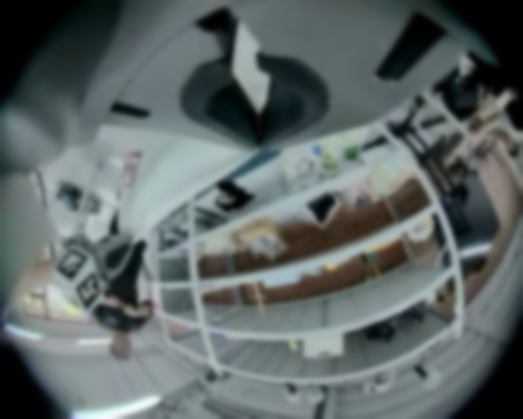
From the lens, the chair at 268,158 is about 65.5 cm away.
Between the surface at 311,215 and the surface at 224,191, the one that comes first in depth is the surface at 311,215.
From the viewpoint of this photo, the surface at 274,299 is 122.0 cm away.
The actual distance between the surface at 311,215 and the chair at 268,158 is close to 45.0 cm.
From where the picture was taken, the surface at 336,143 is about 82.0 cm away.
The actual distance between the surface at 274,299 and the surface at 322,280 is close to 57.8 cm.
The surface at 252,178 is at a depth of 112.2 cm.
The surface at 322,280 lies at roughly 107.5 cm from the camera.
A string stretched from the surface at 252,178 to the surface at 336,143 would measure 76.9 cm.
